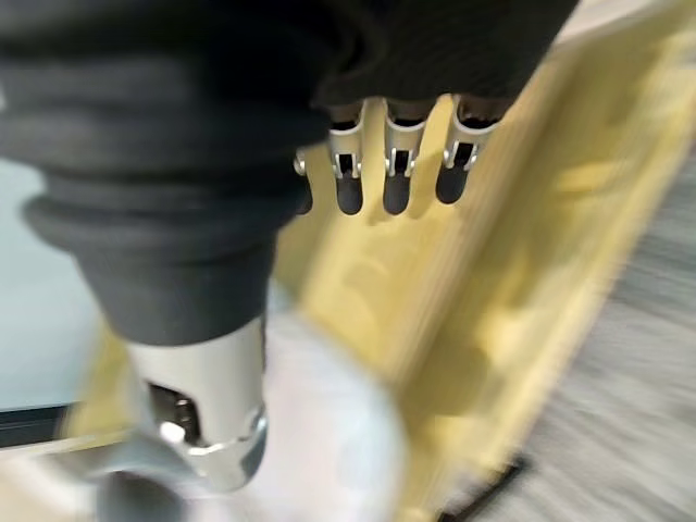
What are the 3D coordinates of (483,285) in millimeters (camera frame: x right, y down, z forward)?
(91, 5, 206)

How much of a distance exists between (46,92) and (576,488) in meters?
0.68

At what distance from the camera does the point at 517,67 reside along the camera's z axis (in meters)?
0.07

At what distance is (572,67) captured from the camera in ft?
0.58

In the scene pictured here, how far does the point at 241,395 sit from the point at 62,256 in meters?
0.26

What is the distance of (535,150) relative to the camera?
19.2 cm

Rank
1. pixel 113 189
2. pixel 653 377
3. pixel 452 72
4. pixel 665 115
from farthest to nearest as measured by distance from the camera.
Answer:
pixel 653 377 → pixel 665 115 → pixel 452 72 → pixel 113 189

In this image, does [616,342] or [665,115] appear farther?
[616,342]

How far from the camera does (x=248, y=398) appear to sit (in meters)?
0.07

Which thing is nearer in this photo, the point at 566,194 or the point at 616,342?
the point at 566,194

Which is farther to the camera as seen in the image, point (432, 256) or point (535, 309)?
point (432, 256)

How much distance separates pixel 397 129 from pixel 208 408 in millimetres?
110

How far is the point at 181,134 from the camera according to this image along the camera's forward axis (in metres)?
0.04

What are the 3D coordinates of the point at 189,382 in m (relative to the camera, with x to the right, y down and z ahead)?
(-0.025, 0.019, 0.062)

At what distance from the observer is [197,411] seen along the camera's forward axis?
0.07 meters

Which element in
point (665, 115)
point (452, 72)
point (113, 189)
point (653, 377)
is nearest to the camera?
point (113, 189)

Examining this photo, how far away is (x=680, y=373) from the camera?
0.43 metres

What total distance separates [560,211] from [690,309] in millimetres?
426

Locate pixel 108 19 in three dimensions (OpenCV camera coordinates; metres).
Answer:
(-0.024, -0.028, 0.036)

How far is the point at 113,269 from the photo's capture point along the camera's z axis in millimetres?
50

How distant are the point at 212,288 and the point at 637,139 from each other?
0.714 feet

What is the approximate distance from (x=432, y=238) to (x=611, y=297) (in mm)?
436

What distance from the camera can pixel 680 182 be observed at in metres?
0.46
